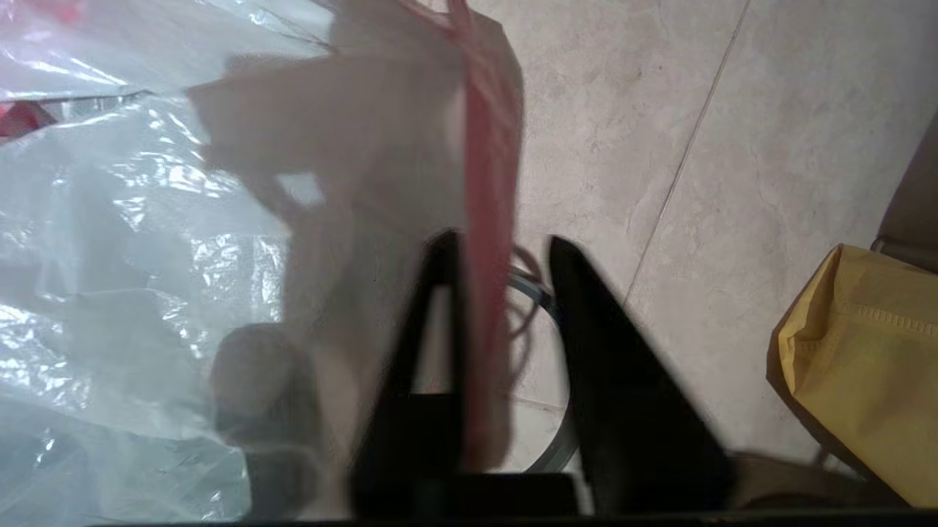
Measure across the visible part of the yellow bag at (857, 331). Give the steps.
Real size ≈ 17.9 cm
Opposite edges: (857, 248), (857, 457)
Size in pixels = 457 − 248 = 209 px
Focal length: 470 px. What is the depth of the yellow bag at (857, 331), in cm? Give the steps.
Depth = focal length × real size / size in pixels = 470 × 17.9 / 209 = 40.3 cm
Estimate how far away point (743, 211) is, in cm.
41.3
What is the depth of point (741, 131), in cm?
39.4
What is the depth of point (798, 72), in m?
0.385
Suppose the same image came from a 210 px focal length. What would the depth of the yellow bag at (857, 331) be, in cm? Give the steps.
Depth = focal length × real size / size in pixels = 210 × 17.9 / 209 = 18.0 cm
